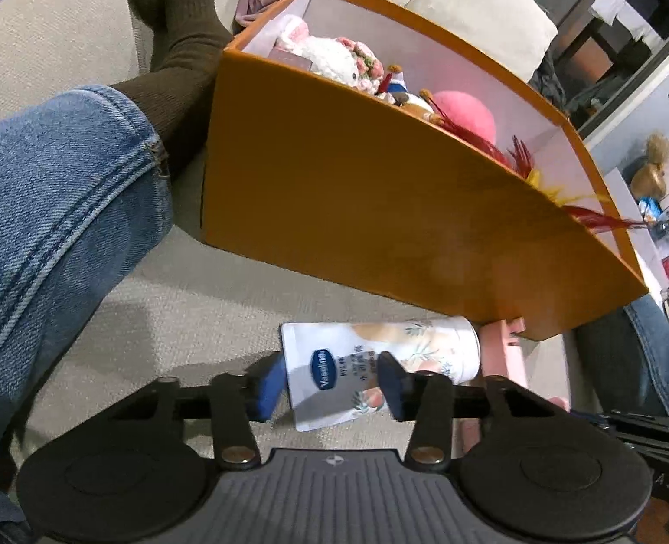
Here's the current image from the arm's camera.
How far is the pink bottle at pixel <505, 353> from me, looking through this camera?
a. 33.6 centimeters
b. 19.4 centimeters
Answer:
b.
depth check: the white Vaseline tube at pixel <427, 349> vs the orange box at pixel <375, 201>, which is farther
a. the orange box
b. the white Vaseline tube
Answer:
b.
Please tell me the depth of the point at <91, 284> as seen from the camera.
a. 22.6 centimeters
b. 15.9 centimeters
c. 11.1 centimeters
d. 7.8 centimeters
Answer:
c.
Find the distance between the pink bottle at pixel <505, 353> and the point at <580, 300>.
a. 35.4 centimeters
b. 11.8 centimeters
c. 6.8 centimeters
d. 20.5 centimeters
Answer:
c.
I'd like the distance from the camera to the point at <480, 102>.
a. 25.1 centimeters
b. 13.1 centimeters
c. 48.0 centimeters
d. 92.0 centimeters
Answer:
a.
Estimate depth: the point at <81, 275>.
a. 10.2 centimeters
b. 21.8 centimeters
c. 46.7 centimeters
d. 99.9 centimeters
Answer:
a.
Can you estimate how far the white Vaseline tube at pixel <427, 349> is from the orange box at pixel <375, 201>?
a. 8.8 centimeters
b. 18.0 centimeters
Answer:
a.
